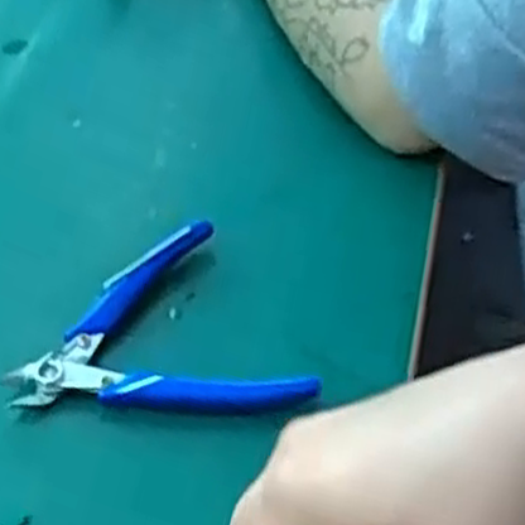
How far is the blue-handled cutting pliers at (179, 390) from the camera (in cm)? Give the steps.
Opposite edges: (4, 380), (318, 380)
Actual span parallel to the image plane: about 13.5 cm
Span in pixels = 318 - 4 = 314 px
Focal length: about 990 px
Distance from the camera = focal length * actual span / span in pixels = 990 * 13.5 / 314 = 42.6 cm
